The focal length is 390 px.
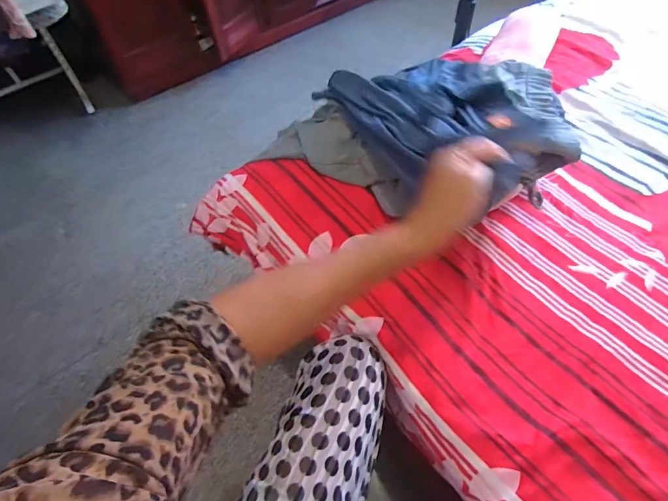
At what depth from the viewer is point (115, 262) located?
52.34 inches

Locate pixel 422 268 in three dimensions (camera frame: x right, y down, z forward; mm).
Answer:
(124, 25, 558)

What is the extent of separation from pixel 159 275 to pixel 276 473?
0.90 metres

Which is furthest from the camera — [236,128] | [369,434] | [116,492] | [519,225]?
[236,128]

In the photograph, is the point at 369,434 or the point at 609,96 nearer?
the point at 369,434

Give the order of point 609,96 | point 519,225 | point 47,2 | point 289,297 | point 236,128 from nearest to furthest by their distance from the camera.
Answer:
point 289,297
point 519,225
point 609,96
point 47,2
point 236,128

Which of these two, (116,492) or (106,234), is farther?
(106,234)

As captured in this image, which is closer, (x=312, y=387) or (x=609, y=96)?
(x=312, y=387)

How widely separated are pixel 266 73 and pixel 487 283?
179.2 centimetres

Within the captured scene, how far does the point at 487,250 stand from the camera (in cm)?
57.2

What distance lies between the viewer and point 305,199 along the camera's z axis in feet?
2.18

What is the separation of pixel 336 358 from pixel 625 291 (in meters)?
0.39

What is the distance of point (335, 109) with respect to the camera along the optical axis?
2.476 feet

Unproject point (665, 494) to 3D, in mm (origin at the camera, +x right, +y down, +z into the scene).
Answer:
(346, 256, 427)

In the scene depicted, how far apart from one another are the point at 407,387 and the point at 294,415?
14.9 centimetres

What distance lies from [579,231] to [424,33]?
6.947 ft

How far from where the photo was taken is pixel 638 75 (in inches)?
30.68

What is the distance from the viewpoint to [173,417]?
242 millimetres

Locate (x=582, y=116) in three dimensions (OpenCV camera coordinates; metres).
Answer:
(0.448, -0.243, 0.729)

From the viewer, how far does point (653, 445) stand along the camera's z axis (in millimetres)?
449

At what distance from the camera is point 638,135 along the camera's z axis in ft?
2.27

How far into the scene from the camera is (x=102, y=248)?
1.38 metres

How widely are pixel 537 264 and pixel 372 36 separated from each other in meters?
2.07
